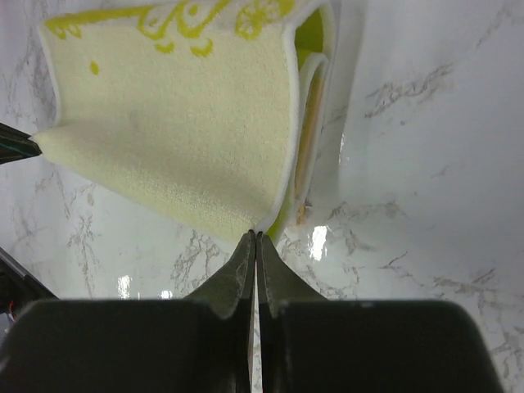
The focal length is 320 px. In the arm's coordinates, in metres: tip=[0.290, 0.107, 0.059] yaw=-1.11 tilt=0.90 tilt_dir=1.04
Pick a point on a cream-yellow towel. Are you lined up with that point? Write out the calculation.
Cream-yellow towel: pixel (182, 104)
Going straight down, the gripper lands at: (302, 222)
Gap right in the image ≈ -0.078 m
Gap up in the image ≈ 0.071 m
Image right, in the arm's axes = (cos(yaw), sin(yaw)) = (cos(-1.11), sin(-1.11)) = (0.445, -0.896)
Image up, in the arm's axes = (-sin(yaw), cos(yaw)) = (0.896, 0.445)
Move = gap right · image right + gap up · image up = -0.078 · (0.445, -0.896) + 0.071 · (0.896, 0.445) = (0.029, 0.101) m
Goal = tip + move = (0.290, 0.107) + (0.029, 0.101) = (0.319, 0.208) m
Distance to move = √(0.029² + 0.101²) = 0.105 m
Lined up (within 0.02 m)? 0.105 ≥ 0.02, so no
